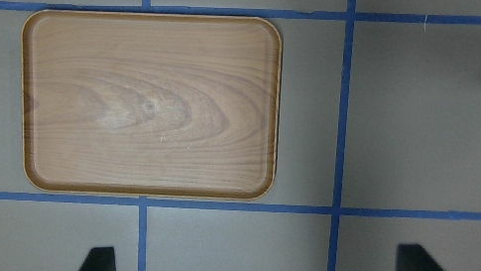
Straight-line distance, gripper fingertips to the tray near (153, 104)? I need it in cm.
41.1 centimeters.
